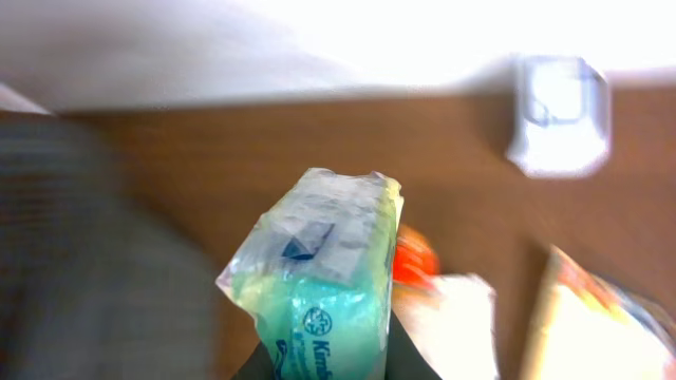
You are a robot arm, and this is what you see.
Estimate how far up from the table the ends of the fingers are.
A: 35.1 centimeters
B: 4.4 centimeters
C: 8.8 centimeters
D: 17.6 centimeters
A

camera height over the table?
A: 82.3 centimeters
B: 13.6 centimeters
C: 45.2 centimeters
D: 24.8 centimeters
C

